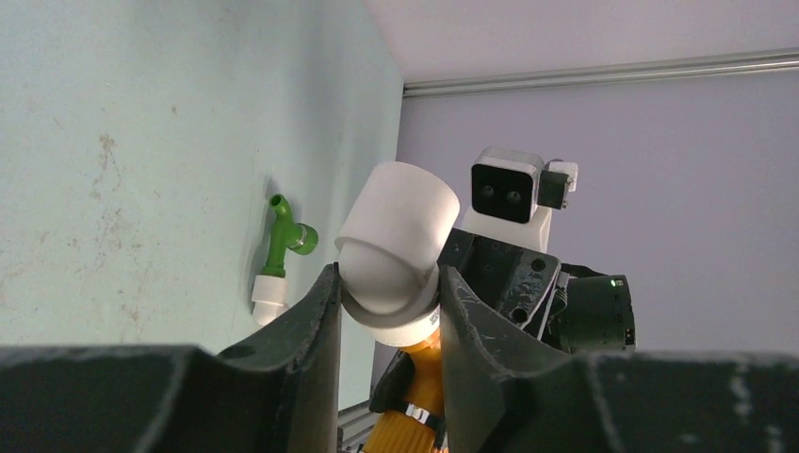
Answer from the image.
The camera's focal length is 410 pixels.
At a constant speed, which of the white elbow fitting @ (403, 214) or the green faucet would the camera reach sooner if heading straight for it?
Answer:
the white elbow fitting
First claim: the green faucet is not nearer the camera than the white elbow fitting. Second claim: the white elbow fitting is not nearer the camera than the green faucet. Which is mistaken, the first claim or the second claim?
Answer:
the second claim
